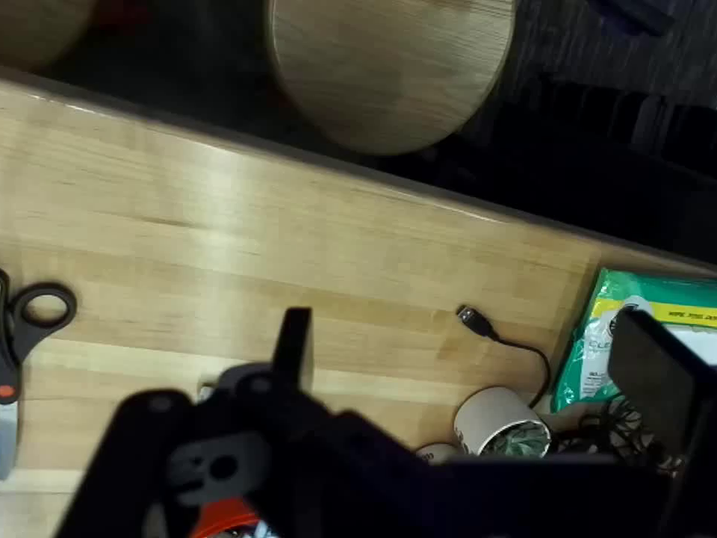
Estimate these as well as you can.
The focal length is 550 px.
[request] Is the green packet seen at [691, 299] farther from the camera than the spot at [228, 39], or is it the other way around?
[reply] spot at [228, 39]
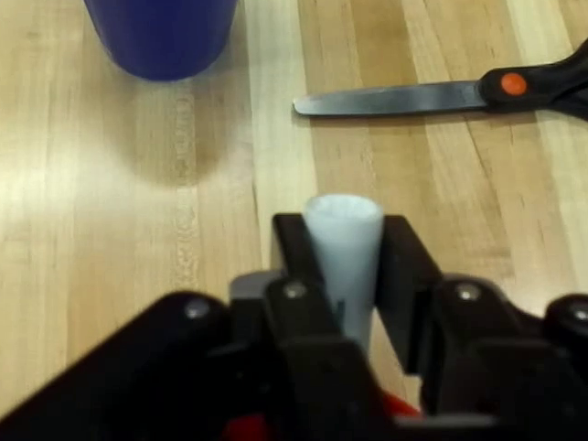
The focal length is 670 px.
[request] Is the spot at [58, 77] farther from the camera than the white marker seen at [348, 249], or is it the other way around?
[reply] spot at [58, 77]
